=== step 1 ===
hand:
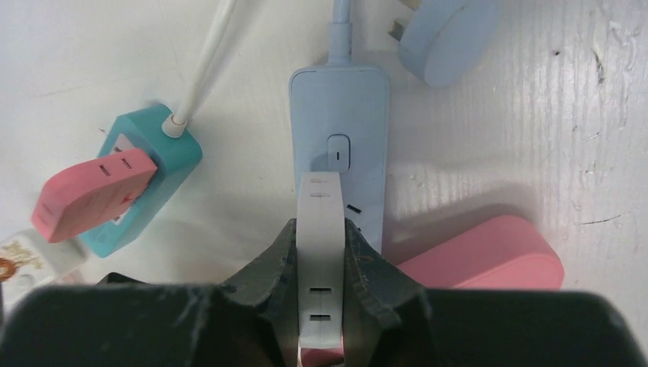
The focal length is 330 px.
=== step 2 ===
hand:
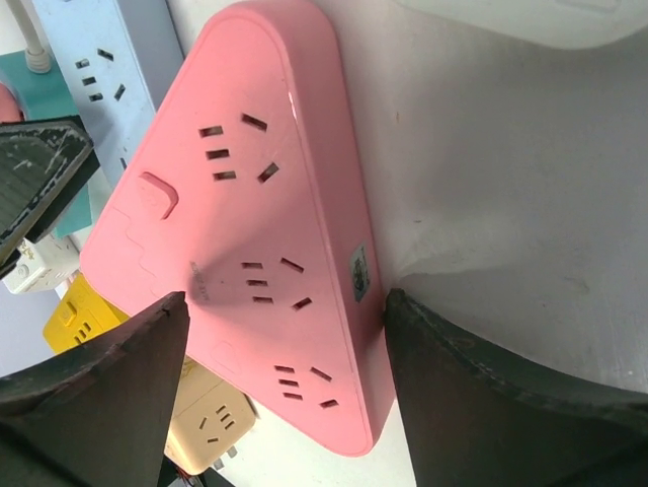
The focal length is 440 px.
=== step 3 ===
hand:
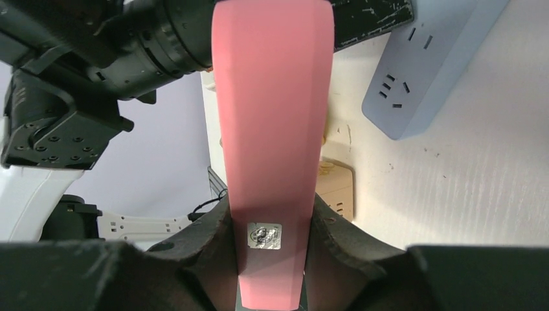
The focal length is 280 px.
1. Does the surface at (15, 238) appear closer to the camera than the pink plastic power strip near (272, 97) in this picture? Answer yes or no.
No.
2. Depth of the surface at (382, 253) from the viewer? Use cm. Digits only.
6.3
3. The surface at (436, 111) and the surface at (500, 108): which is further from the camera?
surface at (436, 111)
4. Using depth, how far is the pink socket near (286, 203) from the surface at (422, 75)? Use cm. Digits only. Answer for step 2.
4.6
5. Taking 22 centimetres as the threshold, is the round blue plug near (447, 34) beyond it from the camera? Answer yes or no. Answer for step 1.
No.
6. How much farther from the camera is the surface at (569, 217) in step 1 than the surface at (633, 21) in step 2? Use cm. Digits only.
7.3
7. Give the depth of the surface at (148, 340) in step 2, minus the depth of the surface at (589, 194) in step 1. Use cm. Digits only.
-4.3
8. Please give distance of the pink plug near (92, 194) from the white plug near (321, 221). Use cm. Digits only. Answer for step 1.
13.3
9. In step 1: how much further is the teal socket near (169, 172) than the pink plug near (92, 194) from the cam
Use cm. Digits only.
4.0
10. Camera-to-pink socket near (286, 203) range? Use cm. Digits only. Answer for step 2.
11.5
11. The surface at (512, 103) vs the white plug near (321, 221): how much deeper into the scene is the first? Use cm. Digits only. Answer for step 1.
2.6
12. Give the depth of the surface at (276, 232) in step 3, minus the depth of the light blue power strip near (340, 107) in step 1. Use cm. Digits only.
-3.7
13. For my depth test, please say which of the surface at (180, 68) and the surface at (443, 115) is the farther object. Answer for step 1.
surface at (180, 68)
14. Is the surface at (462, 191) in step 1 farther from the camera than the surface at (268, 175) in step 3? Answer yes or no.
Yes.
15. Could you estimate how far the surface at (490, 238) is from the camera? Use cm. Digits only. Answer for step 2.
11.7
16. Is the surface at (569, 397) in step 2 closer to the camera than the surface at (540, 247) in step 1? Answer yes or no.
Yes.
